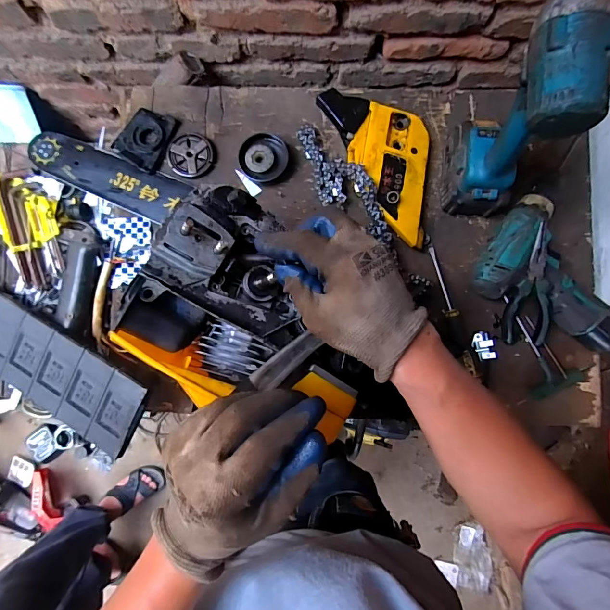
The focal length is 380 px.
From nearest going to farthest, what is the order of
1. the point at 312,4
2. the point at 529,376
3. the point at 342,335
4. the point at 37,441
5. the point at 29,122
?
the point at 342,335 < the point at 529,376 < the point at 312,4 < the point at 29,122 < the point at 37,441

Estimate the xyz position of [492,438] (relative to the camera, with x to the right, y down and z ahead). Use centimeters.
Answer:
(15.0, 10.6, 29.9)

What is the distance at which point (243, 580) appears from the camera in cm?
30.8

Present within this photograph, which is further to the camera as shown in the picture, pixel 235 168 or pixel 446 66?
pixel 446 66

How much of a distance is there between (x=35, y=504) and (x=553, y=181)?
67.86 inches

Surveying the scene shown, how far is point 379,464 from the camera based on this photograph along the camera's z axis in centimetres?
132.7

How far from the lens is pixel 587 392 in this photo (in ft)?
1.658

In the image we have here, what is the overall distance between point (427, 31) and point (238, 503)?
777 millimetres

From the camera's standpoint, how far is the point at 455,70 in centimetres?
76.2

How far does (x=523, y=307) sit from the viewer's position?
514 mm

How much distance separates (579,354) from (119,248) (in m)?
0.650

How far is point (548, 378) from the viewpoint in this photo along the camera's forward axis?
497 millimetres

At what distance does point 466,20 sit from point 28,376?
87.0 centimetres

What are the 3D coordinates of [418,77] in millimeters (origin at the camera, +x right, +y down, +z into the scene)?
(233, -465, 769)

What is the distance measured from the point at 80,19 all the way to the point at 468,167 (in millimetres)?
679

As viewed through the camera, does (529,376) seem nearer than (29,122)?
Yes

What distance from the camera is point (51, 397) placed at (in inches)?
19.39

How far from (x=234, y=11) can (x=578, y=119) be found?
560 mm

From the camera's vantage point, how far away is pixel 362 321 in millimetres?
265

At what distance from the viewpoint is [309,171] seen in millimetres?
550

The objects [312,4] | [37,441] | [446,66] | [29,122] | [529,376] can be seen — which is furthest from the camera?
[37,441]

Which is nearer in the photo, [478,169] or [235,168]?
[478,169]

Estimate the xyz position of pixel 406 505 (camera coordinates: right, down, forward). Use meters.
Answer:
(0.352, 0.695, 1.299)
